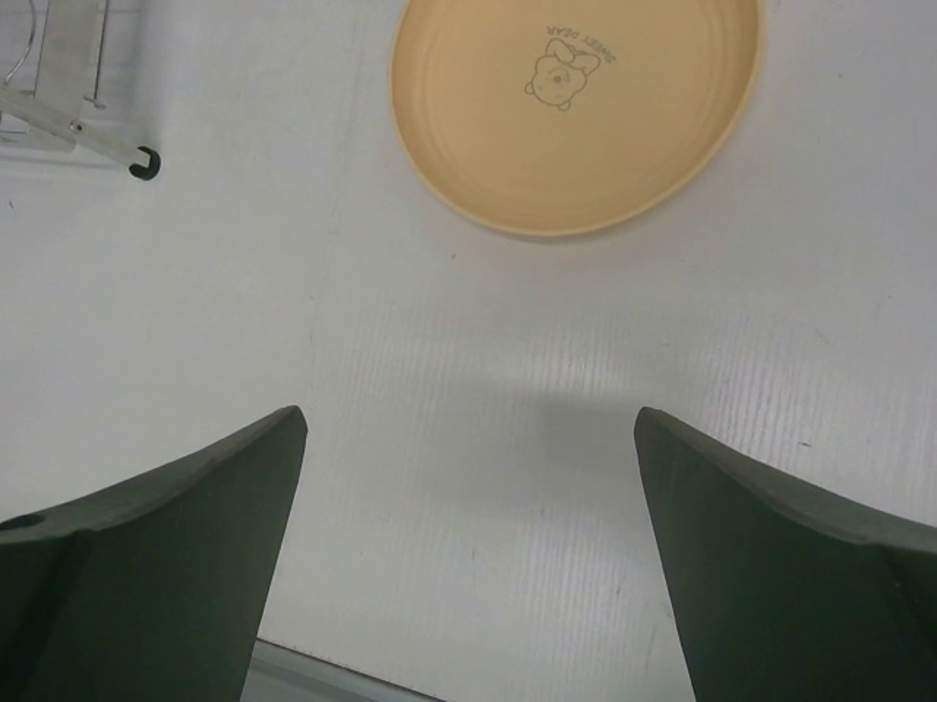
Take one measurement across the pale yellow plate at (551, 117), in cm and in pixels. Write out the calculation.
Physical size ≈ 18.4 cm
Edge pixels: (396, 118), (737, 118)
Size in pixels = 737 − 396 = 341 px
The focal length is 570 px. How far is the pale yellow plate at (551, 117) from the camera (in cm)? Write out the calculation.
Depth = focal length × physical size ÷ size in pixels = 570 × 18.4 ÷ 341 = 30.8 cm
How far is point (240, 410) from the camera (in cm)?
38.0
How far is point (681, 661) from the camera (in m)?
0.294
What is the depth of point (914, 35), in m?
0.279
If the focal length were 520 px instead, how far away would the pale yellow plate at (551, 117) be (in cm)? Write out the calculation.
Depth = focal length × physical size ÷ size in pixels = 520 × 18.4 ÷ 341 = 28.1 cm
